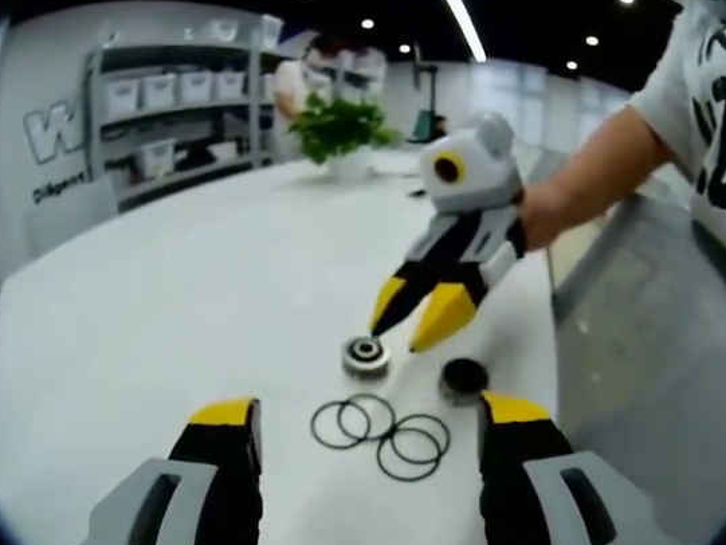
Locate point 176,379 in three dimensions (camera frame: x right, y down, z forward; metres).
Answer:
(-0.176, 0.102, 0.214)

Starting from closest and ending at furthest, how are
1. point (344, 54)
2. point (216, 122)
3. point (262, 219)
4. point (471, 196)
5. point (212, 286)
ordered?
point (471, 196), point (212, 286), point (262, 219), point (216, 122), point (344, 54)

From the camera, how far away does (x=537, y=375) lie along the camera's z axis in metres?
0.223

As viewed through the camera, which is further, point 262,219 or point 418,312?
point 262,219

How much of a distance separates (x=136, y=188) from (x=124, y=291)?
193.0 cm

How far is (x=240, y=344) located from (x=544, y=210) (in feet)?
1.076

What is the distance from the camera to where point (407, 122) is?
15.190ft

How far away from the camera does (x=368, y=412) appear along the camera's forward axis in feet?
0.668

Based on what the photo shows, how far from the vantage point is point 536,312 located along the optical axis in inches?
12.20

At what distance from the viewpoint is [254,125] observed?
215.5cm

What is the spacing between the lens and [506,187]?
0.642ft

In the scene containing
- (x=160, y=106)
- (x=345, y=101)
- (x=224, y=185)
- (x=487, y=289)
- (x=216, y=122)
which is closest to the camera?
(x=487, y=289)

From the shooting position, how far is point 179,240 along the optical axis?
0.504m

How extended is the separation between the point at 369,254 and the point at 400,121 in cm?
508.7

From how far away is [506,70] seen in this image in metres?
3.666

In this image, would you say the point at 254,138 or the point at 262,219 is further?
the point at 254,138

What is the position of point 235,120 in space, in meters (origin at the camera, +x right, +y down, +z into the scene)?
(-1.324, -1.575, 2.443)

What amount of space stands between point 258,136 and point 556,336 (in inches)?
102.96

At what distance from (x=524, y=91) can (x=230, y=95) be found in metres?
4.668

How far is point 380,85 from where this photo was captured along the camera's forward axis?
13.359 ft

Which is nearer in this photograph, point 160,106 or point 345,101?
point 345,101

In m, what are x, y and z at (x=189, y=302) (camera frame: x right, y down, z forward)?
(-0.226, 0.040, 0.322)

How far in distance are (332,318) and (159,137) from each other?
2693 millimetres
